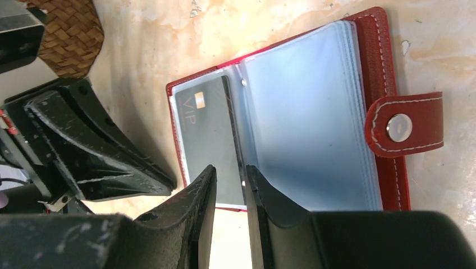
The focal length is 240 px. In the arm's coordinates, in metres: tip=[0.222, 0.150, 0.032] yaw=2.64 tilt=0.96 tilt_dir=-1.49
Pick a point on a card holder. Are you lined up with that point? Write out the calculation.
Card holder: pixel (385, 105)
Going straight down, the gripper lands at: (244, 165)
Offset right in the image ≈ 0.080 m
Offset up in the image ≈ 0.038 m
Image right, in the arm's axes = (cos(yaw), sin(yaw)) = (cos(2.64), sin(2.64)) = (-0.877, 0.481)
Image up, in the arm's axes = (-sin(yaw), cos(yaw)) = (-0.481, -0.877)
Move = offset right × image right + offset up × image up = 0.080 × (-0.877, 0.481) + 0.038 × (-0.481, -0.877) = (-0.088, 0.005) m
Target = tip + move = (0.222, 0.150) + (-0.088, 0.005) = (0.134, 0.155) m
Distance to move = √((-0.088)² + 0.005²) = 0.088 m
Lined up (within 0.02 m)? 0.088 ≥ 0.02, so no
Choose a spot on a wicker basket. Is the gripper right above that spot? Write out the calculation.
Wicker basket: pixel (73, 37)
Going straight down, the gripper lands at: (244, 165)
Offset right in the image ≈ -0.195 m
Offset up in the image ≈ 0.109 m
Image right, in the arm's axes = (cos(yaw), sin(yaw)) = (cos(2.64), sin(2.64)) = (-0.877, 0.481)
Image up, in the arm's axes = (-sin(yaw), cos(yaw)) = (-0.481, -0.877)
Move = offset right × image right + offset up × image up = -0.195 × (-0.877, 0.481) + 0.109 × (-0.481, -0.877) = (0.119, -0.189) m
Target = tip + move = (0.222, 0.150) + (0.119, -0.189) = (0.341, -0.039) m
Distance to move = √(0.119² + (-0.189)²) = 0.223 m
Lined up (within 0.02 m)? 0.223 ≥ 0.02, so no
